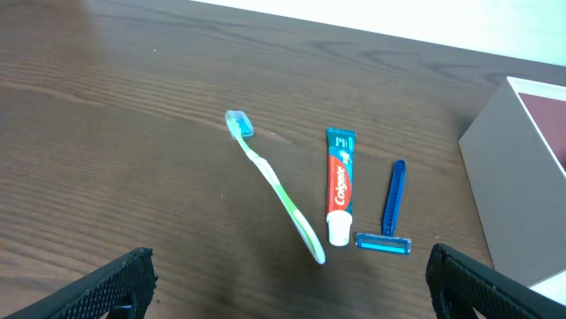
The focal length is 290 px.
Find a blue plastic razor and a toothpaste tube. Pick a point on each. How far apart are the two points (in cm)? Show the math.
Blue plastic razor: pixel (384, 243), depth: about 24.2 cm
Toothpaste tube: pixel (340, 137), depth: about 31.7 cm
Difference in the image plane: about 9.7 cm
Depth difference = 31.7 - 24.2 = 7.5 cm
Straight-line distance = sqrt(difference in the image plane^2 + depth difference^2) = sqrt(9.7^2 + 7.5^2) = 12.3 cm
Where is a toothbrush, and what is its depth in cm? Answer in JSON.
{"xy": [239, 123], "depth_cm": 31.8}
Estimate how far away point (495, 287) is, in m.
0.066
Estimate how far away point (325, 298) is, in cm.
21.3
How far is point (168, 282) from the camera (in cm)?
21.0
